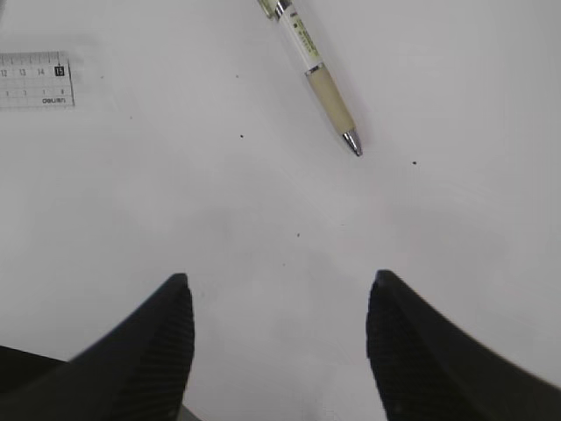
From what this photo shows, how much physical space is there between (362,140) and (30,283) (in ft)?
0.72

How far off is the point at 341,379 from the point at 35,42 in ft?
0.89

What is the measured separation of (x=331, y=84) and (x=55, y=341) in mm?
235

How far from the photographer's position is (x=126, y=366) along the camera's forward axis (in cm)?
7.5

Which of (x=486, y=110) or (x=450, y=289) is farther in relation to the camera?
(x=450, y=289)

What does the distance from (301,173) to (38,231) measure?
0.533ft

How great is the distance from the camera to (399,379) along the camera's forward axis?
9.5cm

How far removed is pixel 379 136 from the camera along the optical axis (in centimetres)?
24.7

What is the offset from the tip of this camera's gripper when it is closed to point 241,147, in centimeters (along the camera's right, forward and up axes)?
(-2.3, 12.8, 5.2)

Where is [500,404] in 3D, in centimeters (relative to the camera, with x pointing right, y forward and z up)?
(3.1, 6.2, -3.0)

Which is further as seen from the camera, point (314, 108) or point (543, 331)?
point (543, 331)

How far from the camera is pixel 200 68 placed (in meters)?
0.24

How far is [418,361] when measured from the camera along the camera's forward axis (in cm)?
8.3

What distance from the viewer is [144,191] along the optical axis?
0.837 ft

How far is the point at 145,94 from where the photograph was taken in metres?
0.24

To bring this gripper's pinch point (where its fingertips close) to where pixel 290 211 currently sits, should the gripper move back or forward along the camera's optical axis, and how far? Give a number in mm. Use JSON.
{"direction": "forward", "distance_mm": 136}

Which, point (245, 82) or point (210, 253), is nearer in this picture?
point (245, 82)

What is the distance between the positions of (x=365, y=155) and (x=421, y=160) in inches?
1.28

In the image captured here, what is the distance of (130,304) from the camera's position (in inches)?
10.68

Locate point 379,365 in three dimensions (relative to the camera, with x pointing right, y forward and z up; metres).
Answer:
(0.024, 0.109, -0.043)

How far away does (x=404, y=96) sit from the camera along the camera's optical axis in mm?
242

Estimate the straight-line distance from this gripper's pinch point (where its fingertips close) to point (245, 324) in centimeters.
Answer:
16.4

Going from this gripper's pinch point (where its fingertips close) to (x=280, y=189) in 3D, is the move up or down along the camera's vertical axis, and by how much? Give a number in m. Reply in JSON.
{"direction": "up", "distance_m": 0.028}

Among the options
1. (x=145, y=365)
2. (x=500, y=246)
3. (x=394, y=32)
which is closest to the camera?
(x=145, y=365)

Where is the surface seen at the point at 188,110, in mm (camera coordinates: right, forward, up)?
(-53, 244, 47)

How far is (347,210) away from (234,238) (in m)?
0.07

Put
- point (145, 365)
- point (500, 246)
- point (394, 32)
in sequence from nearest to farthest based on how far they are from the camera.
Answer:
point (145, 365) < point (394, 32) < point (500, 246)
